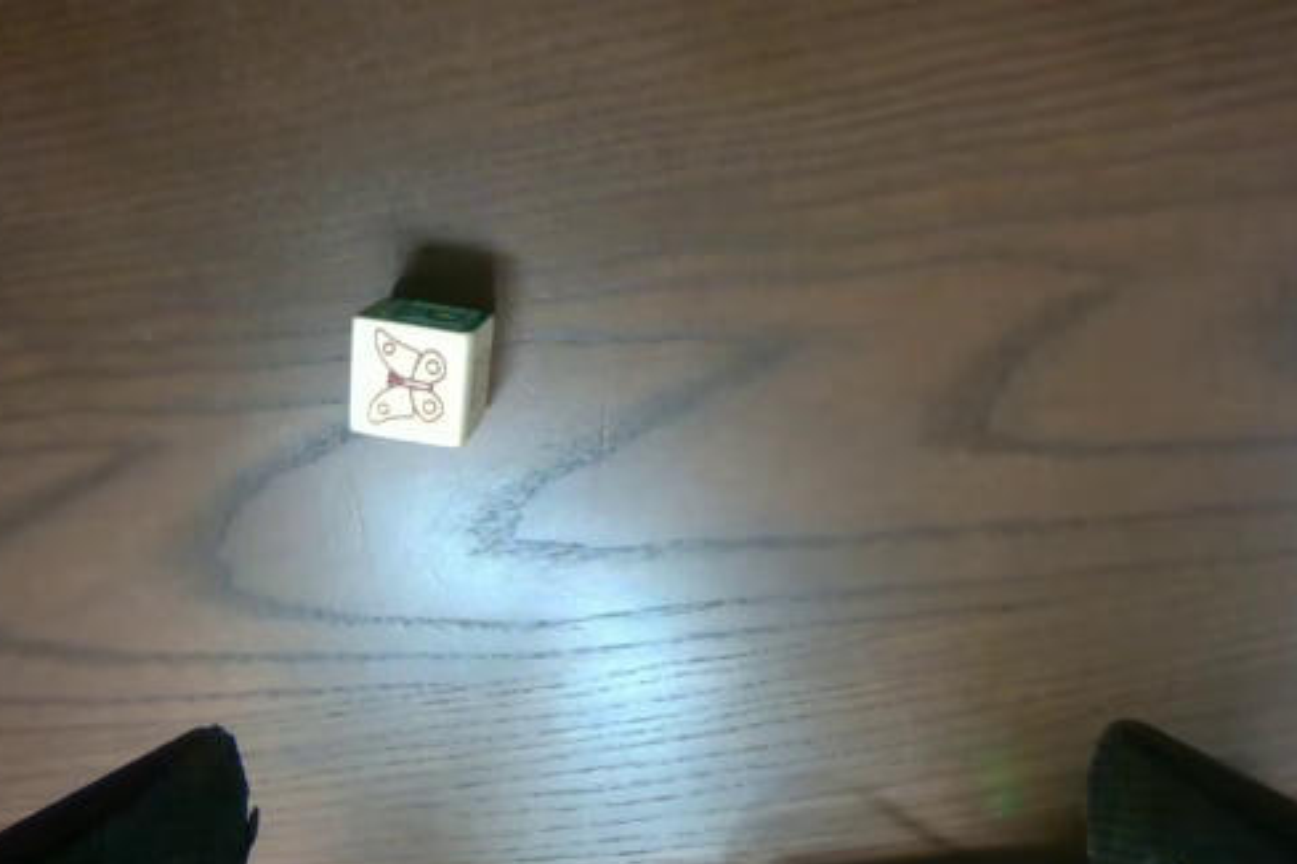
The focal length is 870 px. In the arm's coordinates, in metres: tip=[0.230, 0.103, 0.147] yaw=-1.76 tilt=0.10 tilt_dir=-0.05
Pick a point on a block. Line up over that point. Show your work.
Block: at (423, 341)
Spot straight below the gripper: (664, 413)
Gap right in the picture ≈ -0.059 m
Gap up in the picture ≈ 0.025 m
Picture right, in the arm's axes = (cos(yaw), sin(yaw)) = (cos(-1.76), sin(-1.76)) = (-0.188, -0.982)
Picture up, in the arm's axes = (-sin(yaw), cos(yaw)) = (0.982, -0.188)
Move = gap right * picture right + gap up * picture up = -0.059 * (-0.188, -0.982) + 0.025 * (0.982, -0.188) = (0.036, 0.053) m
Target = tip + move = (0.230, 0.103) + (0.036, 0.053) = (0.266, 0.156) m
Distance to move = sqrt(0.036^2 + 0.053^2) = 0.064 m
Already lined up (within 0.02 m)? 0.064 >= 0.02, so no
